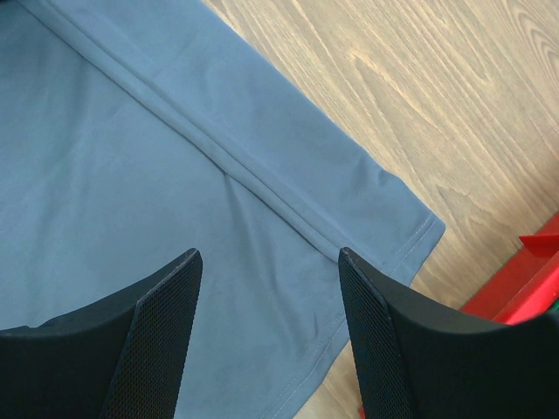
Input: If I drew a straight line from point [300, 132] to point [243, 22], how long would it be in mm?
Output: 106
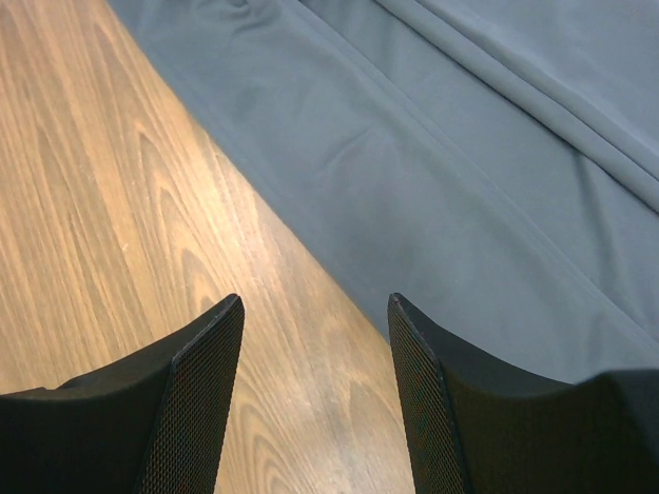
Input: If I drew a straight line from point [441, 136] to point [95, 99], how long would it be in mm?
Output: 248
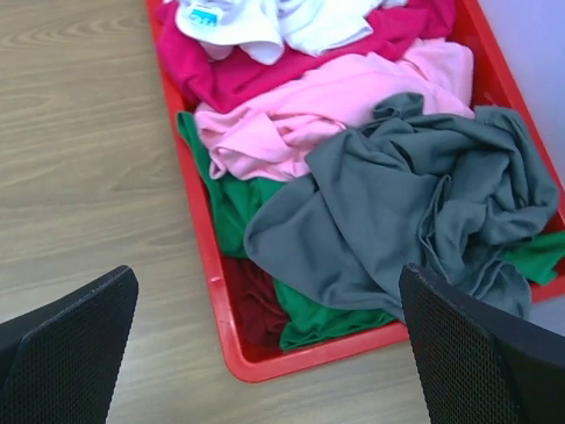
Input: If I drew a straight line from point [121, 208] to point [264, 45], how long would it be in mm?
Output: 193
